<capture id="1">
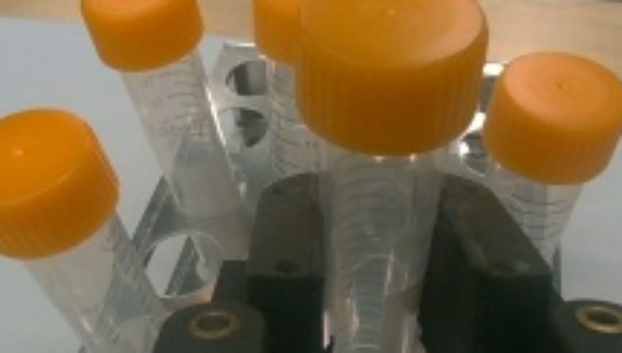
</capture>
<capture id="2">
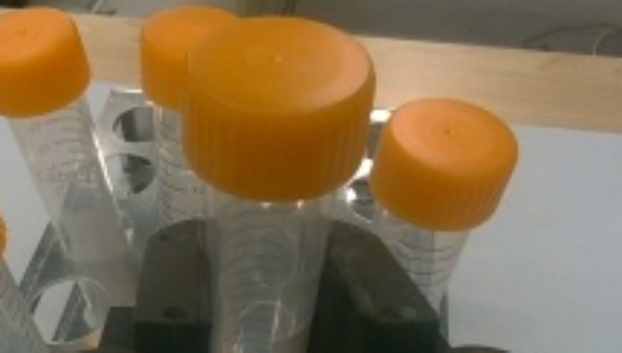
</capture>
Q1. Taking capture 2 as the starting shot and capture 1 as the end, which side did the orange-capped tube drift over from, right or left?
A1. left

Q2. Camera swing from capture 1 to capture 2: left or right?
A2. right

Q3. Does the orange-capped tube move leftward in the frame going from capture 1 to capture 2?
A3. yes

